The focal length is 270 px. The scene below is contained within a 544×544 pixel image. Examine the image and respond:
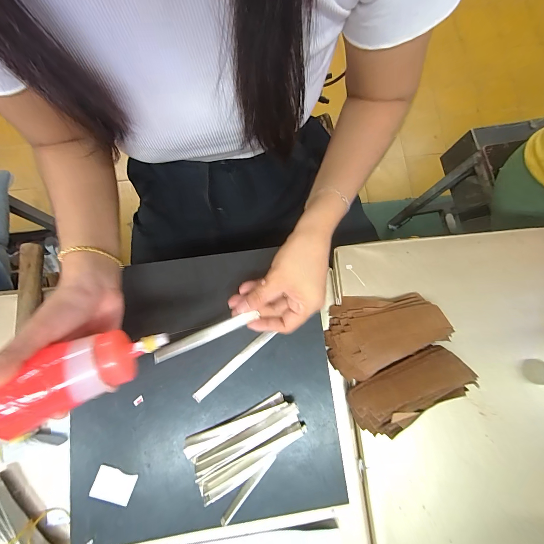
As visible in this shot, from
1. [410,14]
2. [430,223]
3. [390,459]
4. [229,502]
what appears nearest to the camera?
[410,14]

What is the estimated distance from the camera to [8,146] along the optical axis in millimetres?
1142

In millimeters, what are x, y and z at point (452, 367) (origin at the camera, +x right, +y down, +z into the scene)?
(204, 108, 305)

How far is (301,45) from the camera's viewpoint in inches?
7.54

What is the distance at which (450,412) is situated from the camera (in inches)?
13.15

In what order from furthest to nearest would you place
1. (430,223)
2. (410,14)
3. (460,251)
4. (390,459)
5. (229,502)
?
1. (430,223)
2. (460,251)
3. (390,459)
4. (229,502)
5. (410,14)

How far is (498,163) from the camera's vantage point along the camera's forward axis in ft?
2.106

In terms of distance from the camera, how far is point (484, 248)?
1.250 ft

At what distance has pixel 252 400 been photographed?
31.6cm

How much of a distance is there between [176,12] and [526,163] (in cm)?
67.5

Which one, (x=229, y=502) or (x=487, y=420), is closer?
(x=229, y=502)

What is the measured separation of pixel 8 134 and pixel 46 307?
1.396 m

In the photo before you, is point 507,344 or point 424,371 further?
point 507,344

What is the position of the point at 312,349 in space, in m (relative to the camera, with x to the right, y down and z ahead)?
(0.048, 0.094, 0.326)

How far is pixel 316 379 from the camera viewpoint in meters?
0.320

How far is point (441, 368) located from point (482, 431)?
4.43 inches

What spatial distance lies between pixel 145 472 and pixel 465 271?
1.541 ft

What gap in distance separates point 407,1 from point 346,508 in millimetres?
485

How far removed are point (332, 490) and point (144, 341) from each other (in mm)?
262

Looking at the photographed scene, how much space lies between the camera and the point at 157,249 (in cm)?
48.8

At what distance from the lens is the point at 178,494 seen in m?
0.293

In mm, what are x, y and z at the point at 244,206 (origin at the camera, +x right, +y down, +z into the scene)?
(-42, -98, 416)

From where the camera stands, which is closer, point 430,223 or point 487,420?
point 487,420
